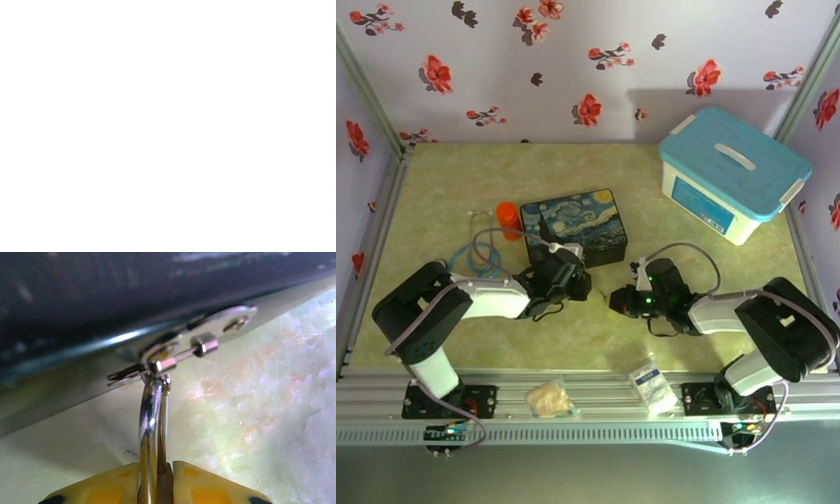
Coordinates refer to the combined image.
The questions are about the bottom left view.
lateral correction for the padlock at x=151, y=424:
Left: 1 mm.
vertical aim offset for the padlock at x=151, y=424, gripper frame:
Up: 36 mm.
